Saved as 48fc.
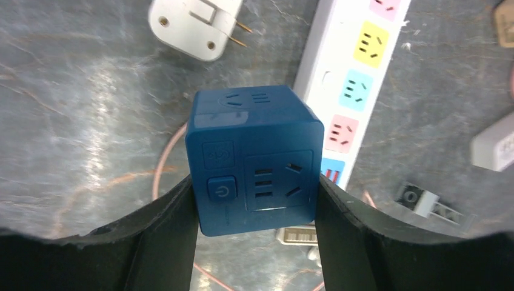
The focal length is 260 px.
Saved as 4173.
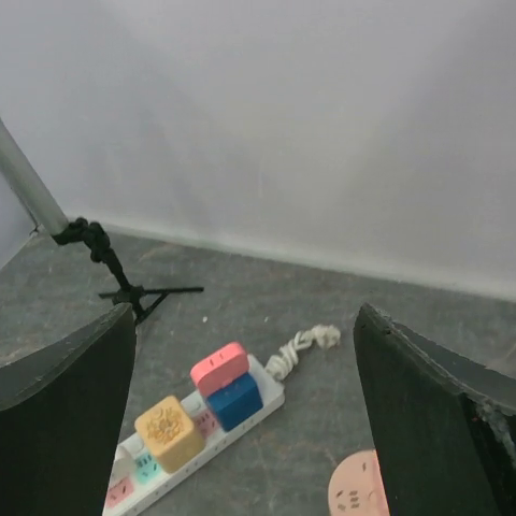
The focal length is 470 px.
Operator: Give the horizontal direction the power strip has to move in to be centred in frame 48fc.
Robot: Left.
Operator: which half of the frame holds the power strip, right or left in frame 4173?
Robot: Left.
